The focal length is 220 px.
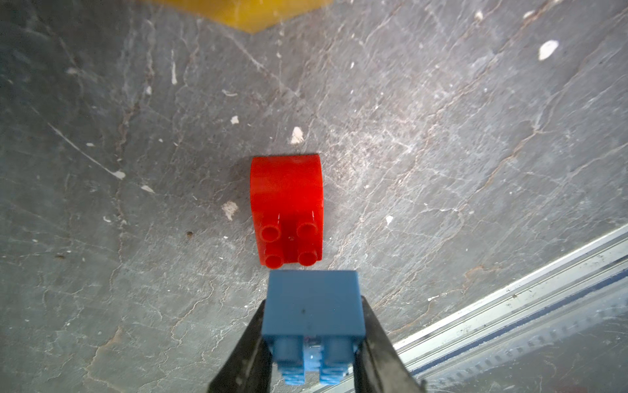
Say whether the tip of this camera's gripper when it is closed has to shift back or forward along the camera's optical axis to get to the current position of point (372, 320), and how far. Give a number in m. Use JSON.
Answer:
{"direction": "back", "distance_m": 0.017}

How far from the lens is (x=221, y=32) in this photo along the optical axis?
81 millimetres

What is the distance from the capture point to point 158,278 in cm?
13.9

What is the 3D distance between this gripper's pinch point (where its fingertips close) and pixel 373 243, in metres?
0.06

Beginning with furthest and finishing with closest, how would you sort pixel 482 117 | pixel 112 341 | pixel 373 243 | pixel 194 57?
pixel 112 341 > pixel 373 243 > pixel 482 117 > pixel 194 57

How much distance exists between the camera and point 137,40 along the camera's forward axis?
80mm

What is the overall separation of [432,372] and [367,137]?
27.7 cm

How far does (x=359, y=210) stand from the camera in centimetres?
12.7

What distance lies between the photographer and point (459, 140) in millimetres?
111

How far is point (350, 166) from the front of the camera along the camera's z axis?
0.11 metres

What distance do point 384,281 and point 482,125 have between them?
0.365 feet

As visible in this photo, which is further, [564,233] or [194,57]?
[564,233]

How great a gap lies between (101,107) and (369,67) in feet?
0.36

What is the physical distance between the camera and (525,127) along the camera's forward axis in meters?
0.11

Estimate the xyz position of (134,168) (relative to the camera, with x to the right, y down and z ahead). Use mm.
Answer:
(-84, -8, 103)

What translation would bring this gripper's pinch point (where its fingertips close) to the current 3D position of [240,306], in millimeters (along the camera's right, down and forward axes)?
(-54, 31, 66)

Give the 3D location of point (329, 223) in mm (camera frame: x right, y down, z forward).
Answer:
(10, 20, 130)

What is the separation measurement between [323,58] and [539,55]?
95mm

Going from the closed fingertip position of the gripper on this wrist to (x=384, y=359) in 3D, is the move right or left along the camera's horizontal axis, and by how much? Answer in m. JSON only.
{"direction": "right", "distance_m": 0.020}

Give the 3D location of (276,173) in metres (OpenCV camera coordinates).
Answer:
(-0.016, -0.006, 0.098)

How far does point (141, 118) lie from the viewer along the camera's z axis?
0.304 ft

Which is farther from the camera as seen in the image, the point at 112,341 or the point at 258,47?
the point at 112,341

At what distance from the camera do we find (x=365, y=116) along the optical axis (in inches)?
3.98

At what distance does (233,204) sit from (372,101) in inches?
3.32

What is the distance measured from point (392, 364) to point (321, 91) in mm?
93

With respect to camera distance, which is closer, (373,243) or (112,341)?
(373,243)

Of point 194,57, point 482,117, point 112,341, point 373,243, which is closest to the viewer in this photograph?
point 194,57
